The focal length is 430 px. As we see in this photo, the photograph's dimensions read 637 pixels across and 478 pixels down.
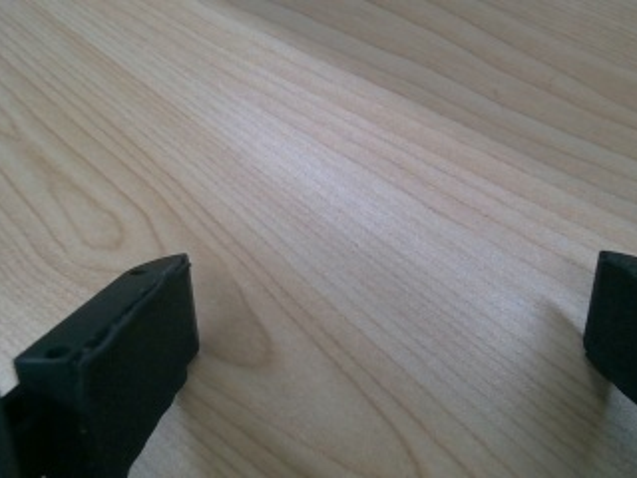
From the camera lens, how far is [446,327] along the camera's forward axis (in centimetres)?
11.4

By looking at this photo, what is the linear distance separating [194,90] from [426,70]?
85 mm

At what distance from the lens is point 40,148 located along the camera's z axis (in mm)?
150

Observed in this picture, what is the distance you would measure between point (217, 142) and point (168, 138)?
0.017 meters

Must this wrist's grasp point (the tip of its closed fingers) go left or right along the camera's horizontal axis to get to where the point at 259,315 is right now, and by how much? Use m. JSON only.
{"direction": "left", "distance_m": 0.033}

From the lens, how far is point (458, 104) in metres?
0.148

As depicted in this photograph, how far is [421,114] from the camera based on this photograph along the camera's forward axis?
0.147 m

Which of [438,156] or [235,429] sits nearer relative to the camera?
[235,429]

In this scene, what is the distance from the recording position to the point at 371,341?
0.114 metres

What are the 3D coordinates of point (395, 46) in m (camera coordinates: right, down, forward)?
(0.029, -0.073, 0.162)

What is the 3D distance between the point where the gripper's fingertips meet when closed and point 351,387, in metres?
0.032

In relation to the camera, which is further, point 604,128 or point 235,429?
point 604,128

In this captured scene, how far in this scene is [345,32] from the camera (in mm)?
168

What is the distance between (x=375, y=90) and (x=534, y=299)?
0.089 metres

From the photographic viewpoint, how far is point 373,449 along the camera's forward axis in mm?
102

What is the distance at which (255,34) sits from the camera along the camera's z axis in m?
0.169

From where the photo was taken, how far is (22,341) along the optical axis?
0.121m

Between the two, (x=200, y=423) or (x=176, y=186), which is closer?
(x=200, y=423)

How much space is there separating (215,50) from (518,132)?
11.5cm

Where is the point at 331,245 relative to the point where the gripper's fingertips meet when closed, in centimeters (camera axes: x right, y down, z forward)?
(-1.4, -0.4, 1.6)

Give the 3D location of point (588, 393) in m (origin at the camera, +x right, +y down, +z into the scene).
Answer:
(0.068, 0.039, 0.104)

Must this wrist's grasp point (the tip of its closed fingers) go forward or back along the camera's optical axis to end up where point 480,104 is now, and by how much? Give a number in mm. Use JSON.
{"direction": "forward", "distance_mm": 36}

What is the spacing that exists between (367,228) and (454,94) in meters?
0.063

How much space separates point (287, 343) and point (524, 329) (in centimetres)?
6.3

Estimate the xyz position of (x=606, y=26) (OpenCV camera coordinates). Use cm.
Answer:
(11.4, -8.4, 16.1)
